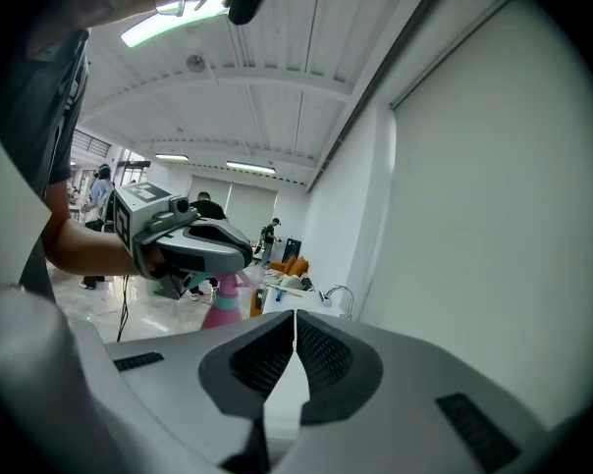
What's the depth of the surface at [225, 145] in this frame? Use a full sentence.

The surface at [225, 145] sits 2.65 m from the camera.

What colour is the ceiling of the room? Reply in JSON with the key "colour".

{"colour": "white"}

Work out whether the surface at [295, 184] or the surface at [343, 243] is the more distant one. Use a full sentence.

Given the surface at [295, 184] and the surface at [343, 243], the farther one from the lens is the surface at [295, 184].

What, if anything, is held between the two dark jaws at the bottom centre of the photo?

The two dark jaws at the bottom centre don't appear to be holding anything.

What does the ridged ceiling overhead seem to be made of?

It seems to be made of painted metal sheeting.

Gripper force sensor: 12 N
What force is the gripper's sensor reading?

12 N

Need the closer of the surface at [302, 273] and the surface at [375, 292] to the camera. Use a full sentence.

Between the surface at [302, 273] and the surface at [375, 292], the one closer to the camera is the surface at [375, 292].

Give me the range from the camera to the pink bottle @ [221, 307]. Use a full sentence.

The estimated depth of the pink bottle @ [221, 307] from the camera is 0.17 m.

